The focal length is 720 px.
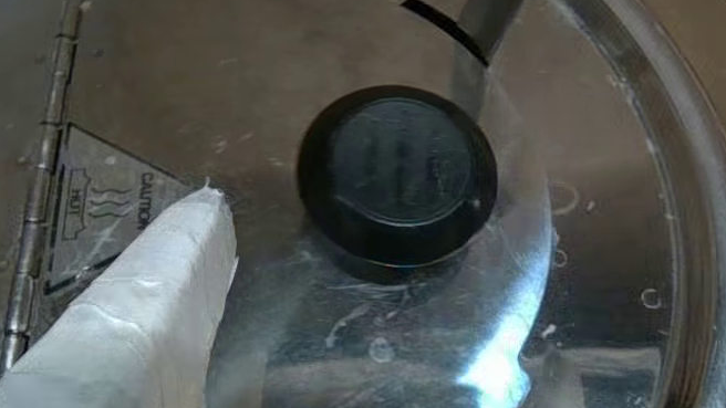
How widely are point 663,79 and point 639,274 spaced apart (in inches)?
2.54

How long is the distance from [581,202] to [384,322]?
0.210ft

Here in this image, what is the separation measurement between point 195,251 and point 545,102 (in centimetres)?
12.7

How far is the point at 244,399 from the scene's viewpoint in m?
0.163

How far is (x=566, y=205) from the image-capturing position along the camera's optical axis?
190 millimetres

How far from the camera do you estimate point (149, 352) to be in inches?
3.75

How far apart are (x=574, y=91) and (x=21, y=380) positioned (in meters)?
0.168

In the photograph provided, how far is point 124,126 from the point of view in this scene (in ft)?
0.632

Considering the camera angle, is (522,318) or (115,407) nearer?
(115,407)

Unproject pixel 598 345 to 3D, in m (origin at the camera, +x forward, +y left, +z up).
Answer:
(0.172, -0.059, -0.035)

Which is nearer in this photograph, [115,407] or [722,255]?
[115,407]

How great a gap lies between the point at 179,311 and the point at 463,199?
0.077 m

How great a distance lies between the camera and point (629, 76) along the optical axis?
0.213 metres

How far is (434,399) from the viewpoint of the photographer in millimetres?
164

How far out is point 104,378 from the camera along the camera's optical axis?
0.089 m

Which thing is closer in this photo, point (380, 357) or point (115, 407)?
point (115, 407)

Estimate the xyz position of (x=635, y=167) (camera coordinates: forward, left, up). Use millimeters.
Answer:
(197, -77, 10)

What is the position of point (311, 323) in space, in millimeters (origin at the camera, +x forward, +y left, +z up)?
(170, 12, -28)

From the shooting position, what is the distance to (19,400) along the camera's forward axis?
8.6 centimetres

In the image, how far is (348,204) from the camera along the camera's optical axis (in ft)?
0.523

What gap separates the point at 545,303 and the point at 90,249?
111 mm
